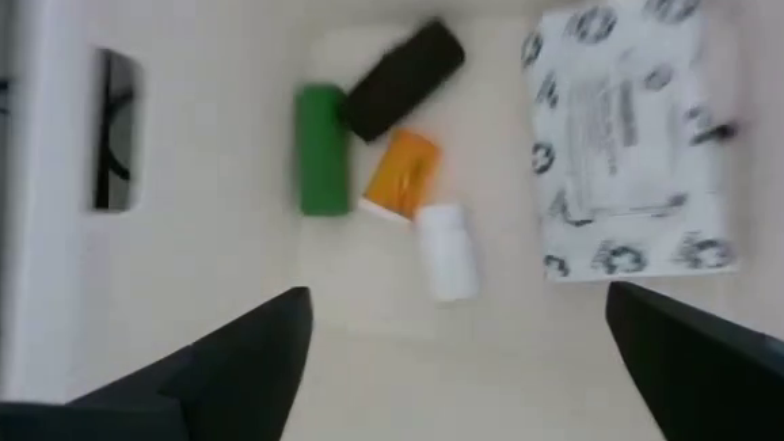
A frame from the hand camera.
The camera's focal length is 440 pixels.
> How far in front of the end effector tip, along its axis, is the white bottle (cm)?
22.4 cm
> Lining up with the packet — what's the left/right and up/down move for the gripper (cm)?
Right by 12.5 cm; up by 1.1 cm
